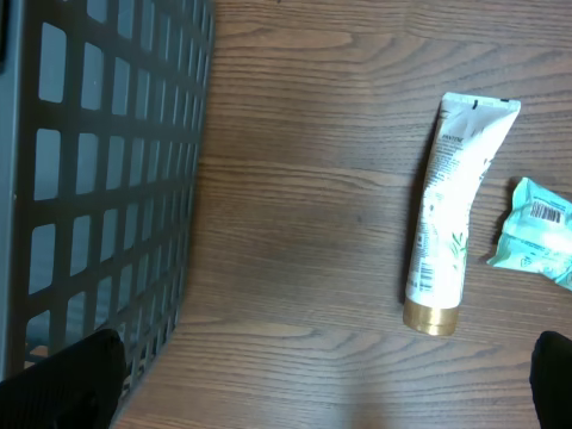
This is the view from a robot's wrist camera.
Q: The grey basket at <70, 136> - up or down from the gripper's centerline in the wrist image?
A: Up
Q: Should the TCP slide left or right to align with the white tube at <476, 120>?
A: Right
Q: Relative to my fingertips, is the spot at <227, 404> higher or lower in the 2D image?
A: Lower
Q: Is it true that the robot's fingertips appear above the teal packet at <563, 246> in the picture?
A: No
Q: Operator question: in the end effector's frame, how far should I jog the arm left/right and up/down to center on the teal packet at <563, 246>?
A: 20.2 centimetres right; 9.2 centimetres down
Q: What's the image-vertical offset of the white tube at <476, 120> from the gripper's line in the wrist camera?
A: 0.4 centimetres up
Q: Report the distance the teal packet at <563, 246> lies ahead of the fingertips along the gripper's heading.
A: 20.8 centimetres
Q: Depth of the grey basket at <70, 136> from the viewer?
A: 15.2 centimetres
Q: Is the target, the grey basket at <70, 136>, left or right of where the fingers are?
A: Left
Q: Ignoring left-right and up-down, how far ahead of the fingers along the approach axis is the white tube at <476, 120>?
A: 24.0 centimetres
